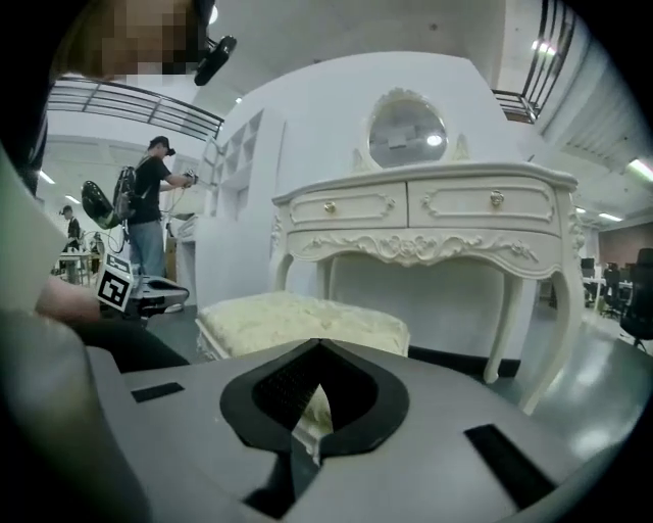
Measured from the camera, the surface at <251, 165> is 106.4 centimeters away.
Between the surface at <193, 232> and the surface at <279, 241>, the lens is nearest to the surface at <279, 241>.
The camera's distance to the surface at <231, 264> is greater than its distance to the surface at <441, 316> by 37.7 centimeters.
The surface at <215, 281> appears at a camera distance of 89.3 centimeters.
